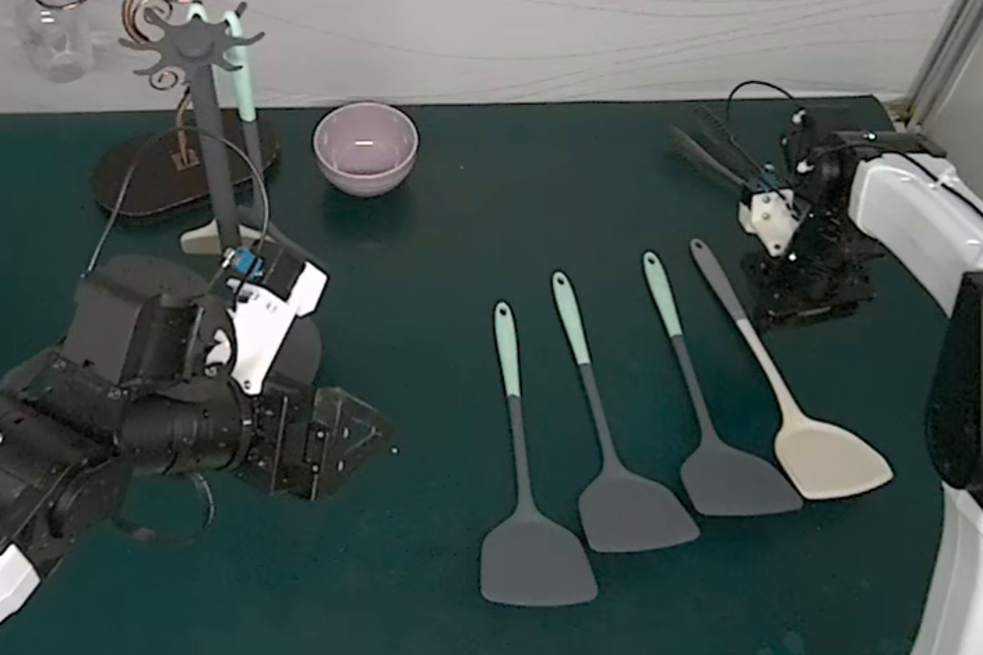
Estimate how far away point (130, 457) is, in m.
0.54
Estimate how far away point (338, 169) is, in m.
1.13
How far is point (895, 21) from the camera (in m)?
1.17
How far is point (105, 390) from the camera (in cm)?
53.7
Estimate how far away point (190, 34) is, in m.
0.73
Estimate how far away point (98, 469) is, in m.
0.51
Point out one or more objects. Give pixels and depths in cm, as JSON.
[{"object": "mint grey pointed spatula", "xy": [236, 57], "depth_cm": 75.7}, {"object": "grey cream handled spoon", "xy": [799, 443], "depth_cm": 95.7}, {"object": "grey utensil rack stand", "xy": [203, 49], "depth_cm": 71.9}, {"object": "lilac bowl", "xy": [363, 147], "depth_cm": 114.9}, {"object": "clear wine glass", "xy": [53, 32], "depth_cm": 101.3}]
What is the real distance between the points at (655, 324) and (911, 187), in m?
0.39
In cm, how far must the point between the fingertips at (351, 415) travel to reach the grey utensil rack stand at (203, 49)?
27.6
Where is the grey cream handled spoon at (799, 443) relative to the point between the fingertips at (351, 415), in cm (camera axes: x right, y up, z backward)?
40.8, -7.6, -24.6
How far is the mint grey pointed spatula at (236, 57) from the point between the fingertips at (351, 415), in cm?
27.4
